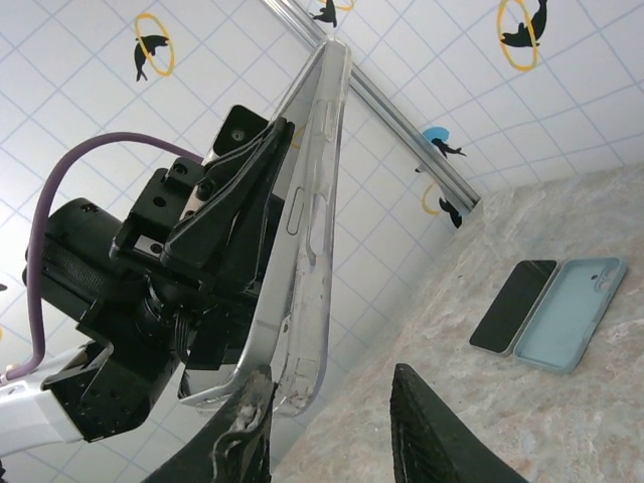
Q: Could you estimate how far pixel (296, 316) is from the camera? Roughly is fine.
A: It's about 120 mm away.
Q: Tell me the distance from the viewpoint to pixel (5, 292). Roughly is fine.
A: The depth is 637 mm.
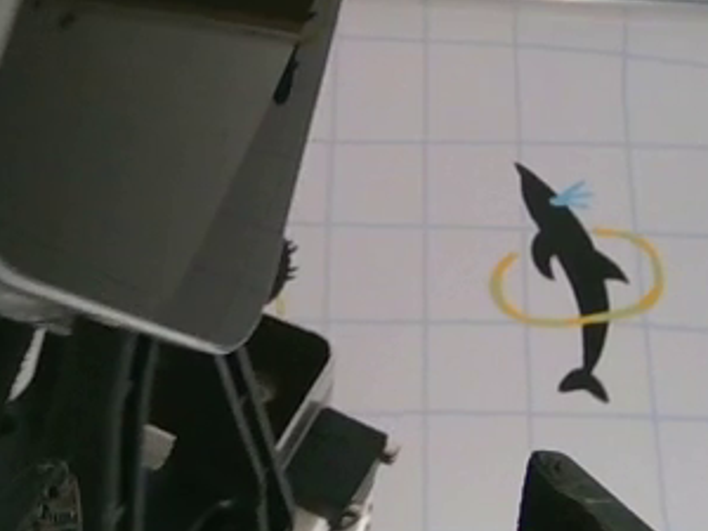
Q: Could you estimate how far pixel (553, 428) is from the camera? Roughly is fine.
A: It's about 702 mm away.
Q: Tell me the distance from the viewpoint to pixel (602, 53). Roughly is fine.
A: The depth is 776 mm.
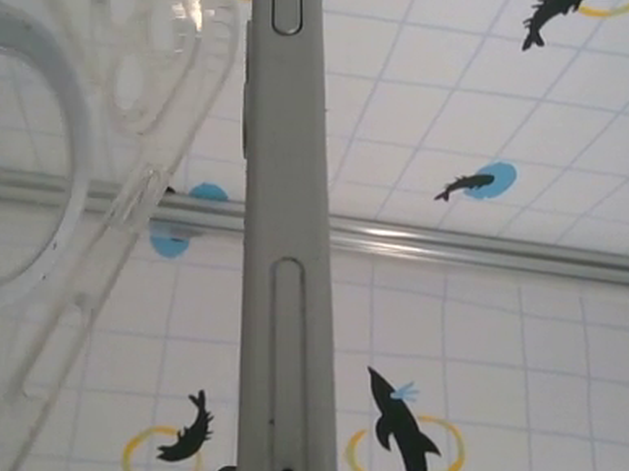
Q: Could you estimate how far pixel (520, 358) is from the camera? Roughly is fine.
A: It's about 789 mm away.
Q: Tell me the distance from the viewpoint to pixel (160, 314). Roughly is fine.
A: The depth is 714 mm.
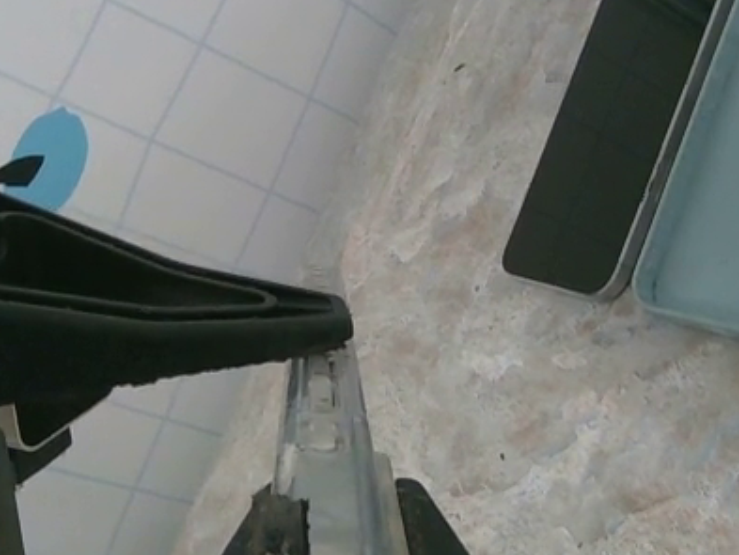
Q: Could you estimate how far pixel (143, 426) is from the camera? Roughly is fine.
A: It's about 599 mm away.
Q: Tell me the distance from the viewpoint to pixel (36, 490). Roughly is fine.
A: The depth is 572 mm.
